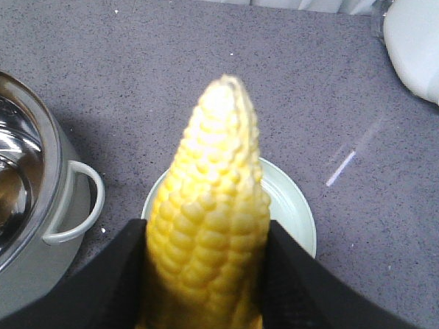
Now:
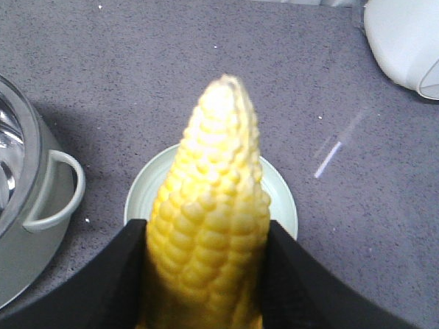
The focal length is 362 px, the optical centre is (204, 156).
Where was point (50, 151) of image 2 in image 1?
[69, 162]
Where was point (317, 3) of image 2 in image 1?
[335, 10]
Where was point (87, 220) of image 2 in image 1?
[102, 229]
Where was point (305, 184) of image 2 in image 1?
[323, 197]
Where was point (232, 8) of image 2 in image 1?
[249, 15]
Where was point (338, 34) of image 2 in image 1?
[357, 44]
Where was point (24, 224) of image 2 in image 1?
[44, 236]
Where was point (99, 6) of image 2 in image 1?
[116, 11]
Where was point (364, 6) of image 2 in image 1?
[384, 15]
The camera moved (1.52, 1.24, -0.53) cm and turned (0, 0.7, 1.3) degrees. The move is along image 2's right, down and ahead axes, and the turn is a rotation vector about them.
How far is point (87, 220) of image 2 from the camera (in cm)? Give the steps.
In image 1: (102, 229)
Lens distortion: small
With the camera's turn undone = (102, 229) rotated by (0, -0.7, -1.3) degrees = (99, 232)
Parallax in x = 99 - 87 = 12 px
Pixels from centre = 99 - 204 = -105 px
Depth = (focal length * move right - pixels from centre * move ahead) / parallax = (362 * 1.52 - (-105) * (-0.53)) / 12 = (550.24 - 55.65) / 12 = 494.59 / 12 = 41.2 cm
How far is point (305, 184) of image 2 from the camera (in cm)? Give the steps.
In image 1: (323, 197)
Lens distortion: small
With the camera's turn undone = (323, 197) rotated by (0, -0.7, -1.3) degrees = (319, 194)
Parallax in x = 319 - 305 = 14 px
Pixels from centre = 319 - 204 = 115 px
Depth = (focal length * move right - pixels from centre * move ahead) / parallax = (362 * 1.52 - 115 * (-0.53)) / 14 = (550.24 - (-60.95)) / 14 = 611.19 / 14 = 43.7 cm
